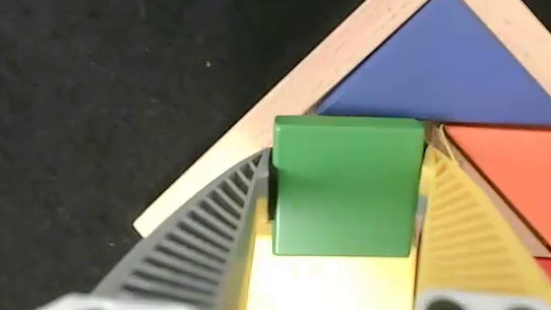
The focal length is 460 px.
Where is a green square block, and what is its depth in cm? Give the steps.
Position in the image: (347, 205)
Endpoints: (345, 255), (348, 117)
Size in the image = √((348 - 345)² + (255 - 117)²) = 138 px
True size ≈ 3.8 cm
Depth = focal length · true size / size in the image = 460 · 3.8 / 138 = 12.7 cm
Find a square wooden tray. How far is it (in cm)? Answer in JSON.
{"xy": [335, 54], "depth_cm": 12.6}
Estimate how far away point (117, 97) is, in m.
0.134
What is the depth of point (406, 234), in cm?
12.2
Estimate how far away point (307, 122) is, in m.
0.115
